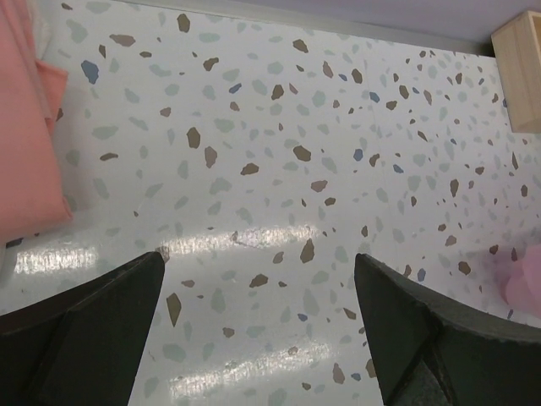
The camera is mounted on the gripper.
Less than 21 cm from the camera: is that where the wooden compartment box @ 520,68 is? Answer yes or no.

No.

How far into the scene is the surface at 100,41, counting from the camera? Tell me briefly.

Roughly 29.2 cm from the viewpoint.

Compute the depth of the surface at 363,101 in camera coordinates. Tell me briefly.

The camera is 39.1 cm from the surface at 363,101.

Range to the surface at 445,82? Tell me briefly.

It's about 45.0 cm away.

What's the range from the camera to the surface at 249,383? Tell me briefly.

It's roughly 29.1 cm from the lens.

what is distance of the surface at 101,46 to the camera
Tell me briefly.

Roughly 29.2 cm from the viewpoint.

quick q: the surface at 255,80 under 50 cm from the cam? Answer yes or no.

Yes.

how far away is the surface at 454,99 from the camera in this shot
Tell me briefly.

Roughly 45.1 cm from the viewpoint.

